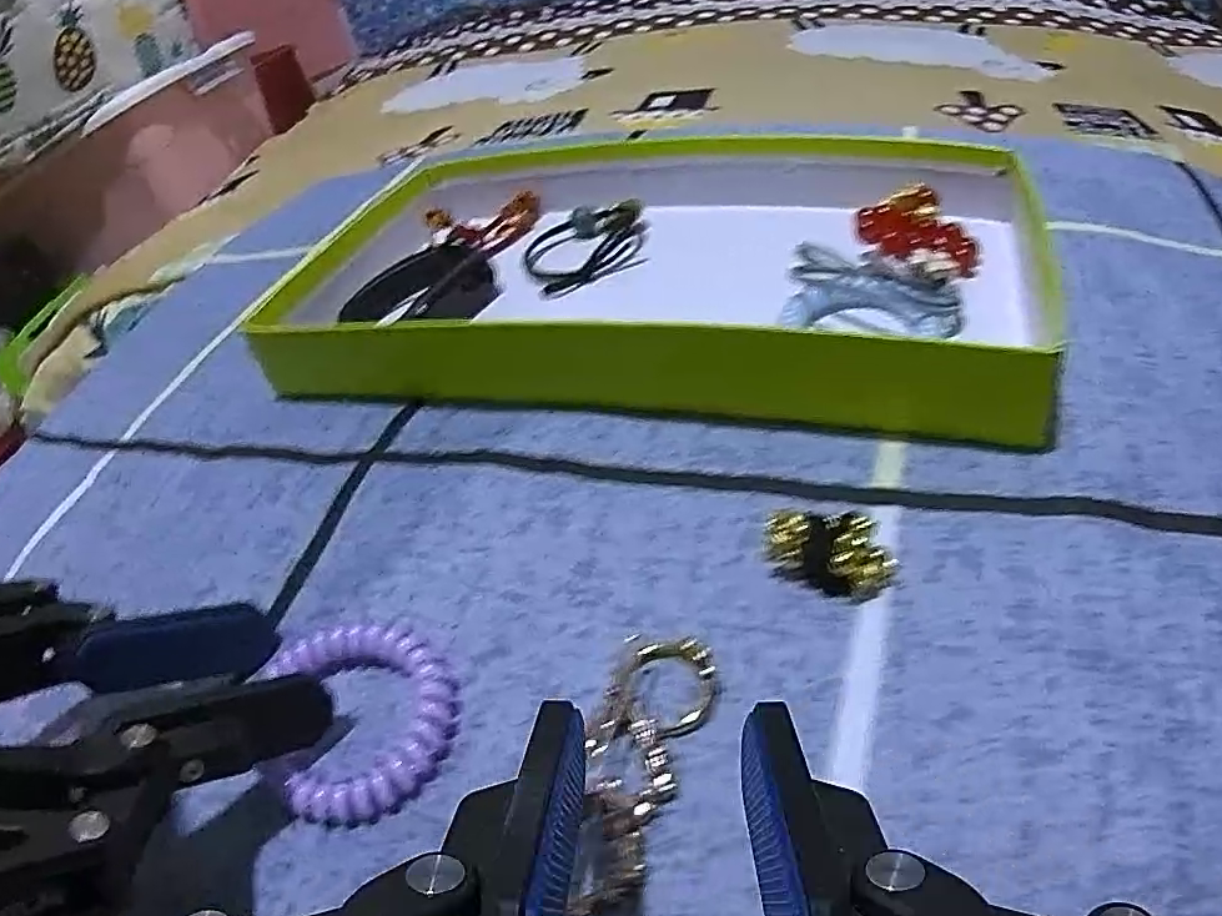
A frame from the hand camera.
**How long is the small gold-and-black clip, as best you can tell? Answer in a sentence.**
Based on the photo, the length of the small gold-and-black clip is estimated at 3.0 cm.

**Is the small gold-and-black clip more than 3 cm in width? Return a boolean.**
False

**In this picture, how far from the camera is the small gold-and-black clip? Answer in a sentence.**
The small gold-and-black clip appears at a camera distance of 16.9 cm.

